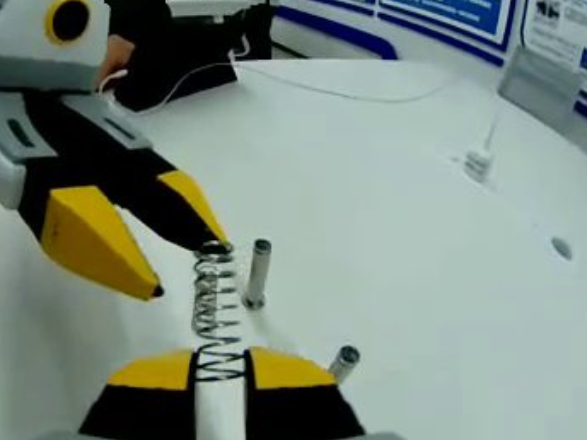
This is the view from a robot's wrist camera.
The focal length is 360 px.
1. nearer the camera? pixel column 369, row 62 or the metal pin at column 256, row 273
The metal pin at column 256, row 273
2. What's the range from the camera to pixel column 434, row 323?
Approximately 26.6 centimetres
3. Less than 6 centimetres from the camera: is that where pixel column 26, row 106 is?
No
4. Find the depth of pixel column 273, row 311.
Approximately 25.5 centimetres
